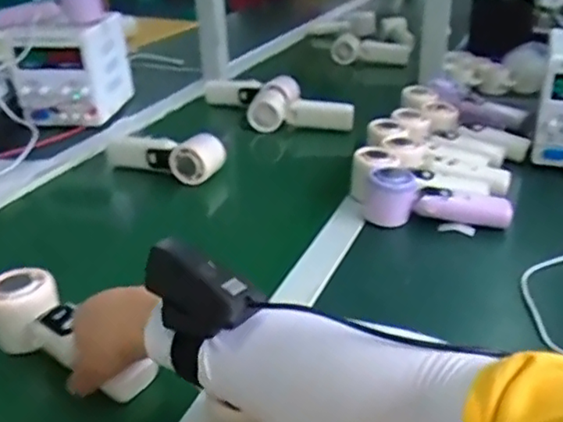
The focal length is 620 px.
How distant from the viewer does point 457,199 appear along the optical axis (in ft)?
2.246

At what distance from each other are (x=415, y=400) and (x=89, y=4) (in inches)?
36.34

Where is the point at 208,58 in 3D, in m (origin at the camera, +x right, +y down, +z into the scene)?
(-0.146, -0.308, 1.264)

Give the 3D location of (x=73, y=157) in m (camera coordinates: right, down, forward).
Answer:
(-0.293, -0.076, 0.893)

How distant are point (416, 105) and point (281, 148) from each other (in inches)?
9.27

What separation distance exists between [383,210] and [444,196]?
0.229ft

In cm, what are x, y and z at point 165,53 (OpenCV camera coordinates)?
(-25.9, -35.5, 141.8)

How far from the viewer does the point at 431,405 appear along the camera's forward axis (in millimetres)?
282

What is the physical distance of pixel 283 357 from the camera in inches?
12.95

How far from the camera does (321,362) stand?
316mm

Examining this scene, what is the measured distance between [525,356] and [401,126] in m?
0.624

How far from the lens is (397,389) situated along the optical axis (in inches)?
11.50

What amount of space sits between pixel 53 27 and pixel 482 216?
703mm

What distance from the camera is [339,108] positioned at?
0.972 meters

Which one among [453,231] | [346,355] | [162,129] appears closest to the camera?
[346,355]

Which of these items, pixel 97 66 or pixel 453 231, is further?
pixel 97 66

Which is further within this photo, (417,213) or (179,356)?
(417,213)

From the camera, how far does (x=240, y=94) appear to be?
110.6cm

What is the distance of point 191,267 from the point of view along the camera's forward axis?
0.349m

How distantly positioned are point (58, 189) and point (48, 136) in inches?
3.71

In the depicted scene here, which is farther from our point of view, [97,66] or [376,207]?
[97,66]

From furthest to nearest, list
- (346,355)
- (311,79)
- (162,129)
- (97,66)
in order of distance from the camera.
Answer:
1. (311,79)
2. (162,129)
3. (97,66)
4. (346,355)

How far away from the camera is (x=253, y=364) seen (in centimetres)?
34.0
